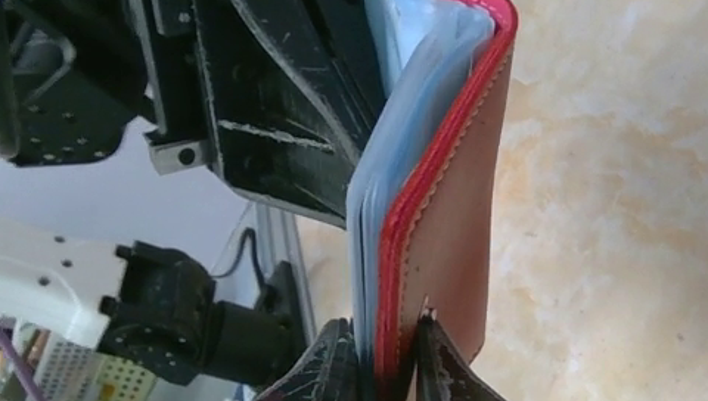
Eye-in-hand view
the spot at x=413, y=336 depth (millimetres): 129
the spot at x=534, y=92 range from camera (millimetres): 361
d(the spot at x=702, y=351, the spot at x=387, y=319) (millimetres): 156
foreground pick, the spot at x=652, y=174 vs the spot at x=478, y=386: spot at x=478, y=386
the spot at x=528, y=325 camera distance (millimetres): 297
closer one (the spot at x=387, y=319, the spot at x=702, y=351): spot at x=387, y=319
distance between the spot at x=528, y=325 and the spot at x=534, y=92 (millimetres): 138
